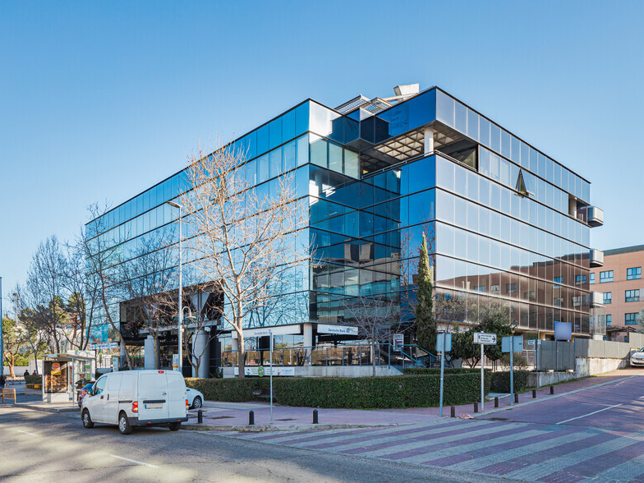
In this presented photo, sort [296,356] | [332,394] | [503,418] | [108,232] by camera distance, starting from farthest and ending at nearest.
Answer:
[108,232], [296,356], [332,394], [503,418]

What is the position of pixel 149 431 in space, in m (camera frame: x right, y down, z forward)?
(-5.24, 5.76, 16.89)

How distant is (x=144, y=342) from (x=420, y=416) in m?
36.2

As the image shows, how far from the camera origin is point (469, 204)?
36.5 m

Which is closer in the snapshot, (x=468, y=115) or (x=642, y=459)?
(x=642, y=459)

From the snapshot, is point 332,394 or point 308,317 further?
point 308,317

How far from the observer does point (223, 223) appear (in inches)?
1043

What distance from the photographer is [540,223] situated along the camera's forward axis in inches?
1717

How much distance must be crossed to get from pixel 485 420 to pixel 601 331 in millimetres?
40057

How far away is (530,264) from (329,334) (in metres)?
16.9

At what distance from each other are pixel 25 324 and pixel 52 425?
32.7 meters

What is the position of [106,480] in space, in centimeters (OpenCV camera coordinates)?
(-356, 396, 924)

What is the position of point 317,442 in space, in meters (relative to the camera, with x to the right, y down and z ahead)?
(-0.11, 5.05, 13.90)

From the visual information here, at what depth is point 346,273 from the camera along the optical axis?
3588 centimetres

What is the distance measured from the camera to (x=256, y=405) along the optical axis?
25.7 meters

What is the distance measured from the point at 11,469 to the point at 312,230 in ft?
82.4

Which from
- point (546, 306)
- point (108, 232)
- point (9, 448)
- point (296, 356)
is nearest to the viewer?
point (9, 448)

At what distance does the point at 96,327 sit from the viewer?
53542 millimetres

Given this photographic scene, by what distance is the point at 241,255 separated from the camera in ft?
115

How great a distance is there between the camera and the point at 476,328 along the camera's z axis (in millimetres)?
28953

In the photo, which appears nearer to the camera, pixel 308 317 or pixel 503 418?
pixel 503 418

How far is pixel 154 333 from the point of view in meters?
38.1

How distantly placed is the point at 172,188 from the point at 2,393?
20213mm
